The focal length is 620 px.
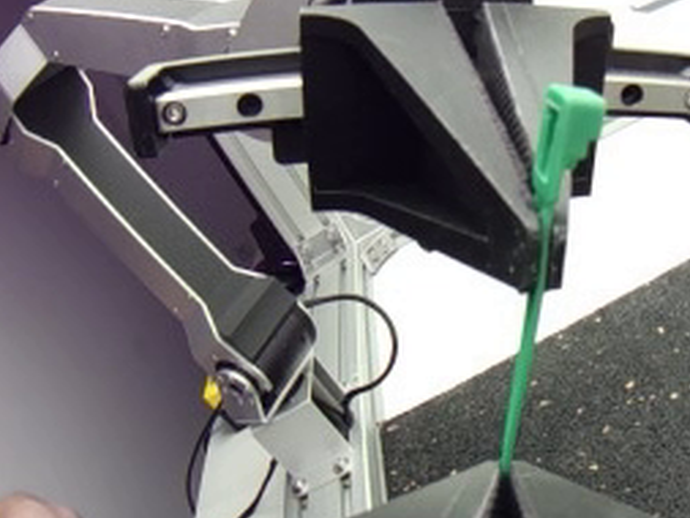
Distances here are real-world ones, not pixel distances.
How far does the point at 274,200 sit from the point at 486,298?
0.33 meters

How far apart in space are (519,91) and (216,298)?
0.34m

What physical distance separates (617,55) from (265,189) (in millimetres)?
661

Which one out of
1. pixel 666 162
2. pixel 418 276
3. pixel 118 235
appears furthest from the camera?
pixel 418 276

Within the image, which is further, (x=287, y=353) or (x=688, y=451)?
(x=287, y=353)

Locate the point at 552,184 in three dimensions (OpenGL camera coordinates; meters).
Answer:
(0.026, 0.010, -0.076)

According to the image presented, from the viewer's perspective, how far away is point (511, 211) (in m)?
0.08

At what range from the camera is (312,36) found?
0.13m

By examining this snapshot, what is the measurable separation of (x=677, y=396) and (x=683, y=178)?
1.018 feet

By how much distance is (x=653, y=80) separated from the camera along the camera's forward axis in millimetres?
150

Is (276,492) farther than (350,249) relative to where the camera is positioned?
No

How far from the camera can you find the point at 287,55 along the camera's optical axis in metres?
0.16

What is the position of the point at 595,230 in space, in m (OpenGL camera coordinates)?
(0.245, 0.031, -0.576)

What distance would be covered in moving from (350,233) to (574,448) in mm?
500

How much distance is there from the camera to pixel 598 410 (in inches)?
14.78

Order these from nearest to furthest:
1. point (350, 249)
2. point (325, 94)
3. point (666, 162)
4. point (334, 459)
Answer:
point (325, 94), point (334, 459), point (666, 162), point (350, 249)

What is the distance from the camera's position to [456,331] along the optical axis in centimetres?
57.6

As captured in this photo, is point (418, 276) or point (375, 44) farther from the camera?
point (418, 276)

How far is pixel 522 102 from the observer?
0.333 ft

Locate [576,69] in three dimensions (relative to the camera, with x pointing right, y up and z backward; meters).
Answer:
(0.052, 0.045, -0.133)

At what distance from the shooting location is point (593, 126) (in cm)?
7.1

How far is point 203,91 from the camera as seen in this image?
0.15 metres

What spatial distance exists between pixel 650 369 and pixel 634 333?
44mm
